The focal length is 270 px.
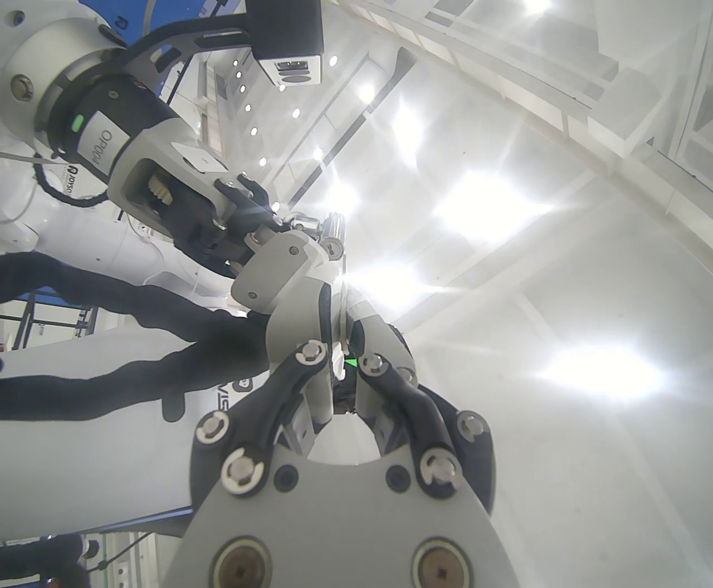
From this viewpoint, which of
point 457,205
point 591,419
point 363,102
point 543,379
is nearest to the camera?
point 591,419

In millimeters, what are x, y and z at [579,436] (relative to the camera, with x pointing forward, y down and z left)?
(2693, 1538, -2509)

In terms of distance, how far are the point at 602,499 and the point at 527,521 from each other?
790 mm

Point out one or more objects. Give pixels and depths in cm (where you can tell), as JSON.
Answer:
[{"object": "key", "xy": [342, 295]}, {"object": "lock", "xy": [330, 233], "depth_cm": 18.1}]

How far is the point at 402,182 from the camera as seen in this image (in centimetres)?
483.2

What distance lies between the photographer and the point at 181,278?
1.494 feet

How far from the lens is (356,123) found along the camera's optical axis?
5.101 m

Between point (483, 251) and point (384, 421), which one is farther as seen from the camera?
point (483, 251)

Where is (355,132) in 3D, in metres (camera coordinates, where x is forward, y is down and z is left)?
(5.214, -3.192, -0.189)

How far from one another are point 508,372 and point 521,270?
1.427 meters

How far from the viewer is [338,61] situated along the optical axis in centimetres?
506.7

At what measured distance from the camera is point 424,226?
4.604 m

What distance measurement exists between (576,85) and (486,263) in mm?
2509

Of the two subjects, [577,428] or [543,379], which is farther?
[543,379]

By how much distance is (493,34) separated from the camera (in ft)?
11.498

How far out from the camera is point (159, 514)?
26.8cm

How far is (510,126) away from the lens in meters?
3.959

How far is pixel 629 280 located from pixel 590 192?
126.7cm
